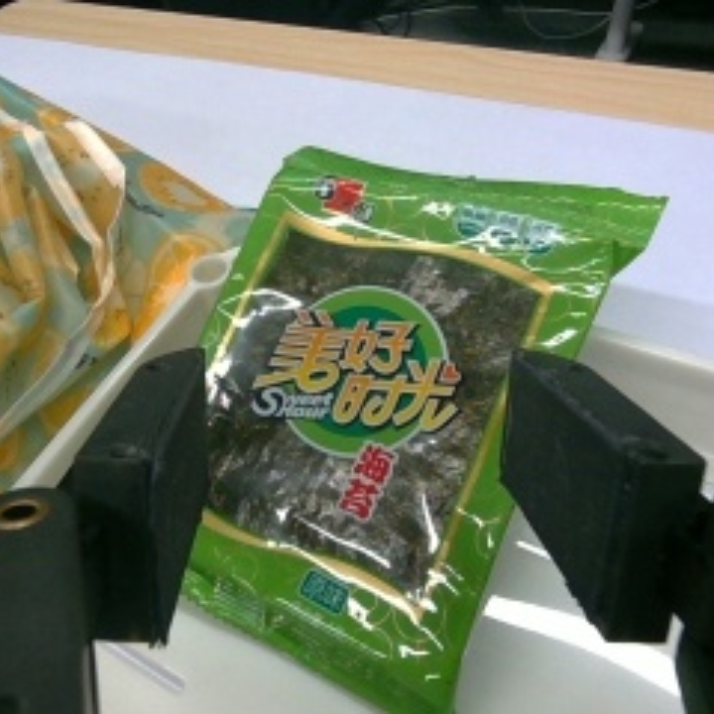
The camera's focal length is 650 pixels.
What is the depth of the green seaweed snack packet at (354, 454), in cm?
18.5
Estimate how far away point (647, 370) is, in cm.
18.5
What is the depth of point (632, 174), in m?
0.285
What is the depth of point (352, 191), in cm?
19.8
